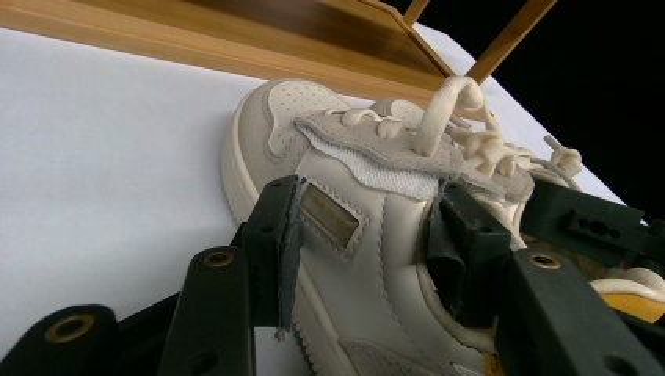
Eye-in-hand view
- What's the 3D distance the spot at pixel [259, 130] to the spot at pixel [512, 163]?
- 9.6 centimetres
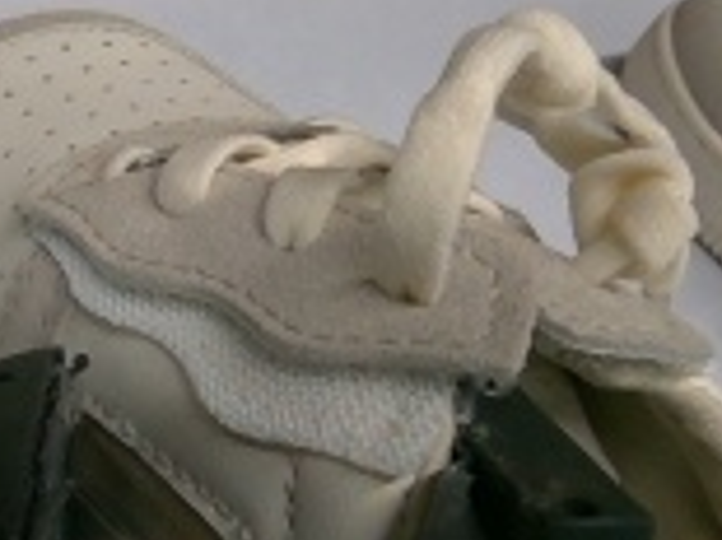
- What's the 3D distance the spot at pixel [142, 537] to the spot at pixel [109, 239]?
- 2.6 centimetres
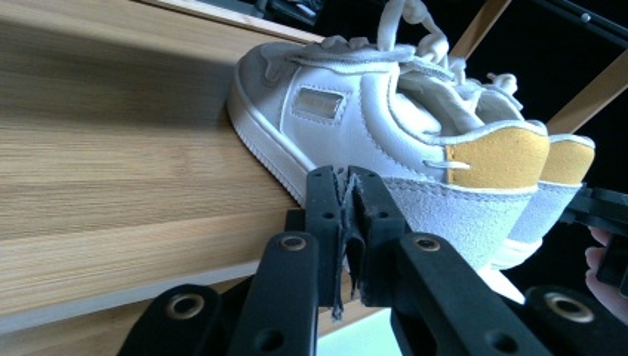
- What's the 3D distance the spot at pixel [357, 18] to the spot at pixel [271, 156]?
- 145.9 centimetres
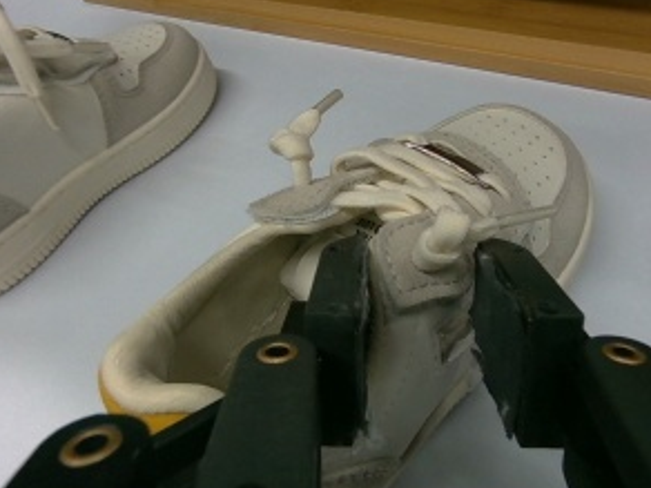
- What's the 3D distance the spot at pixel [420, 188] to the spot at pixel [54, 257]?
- 18.2 centimetres
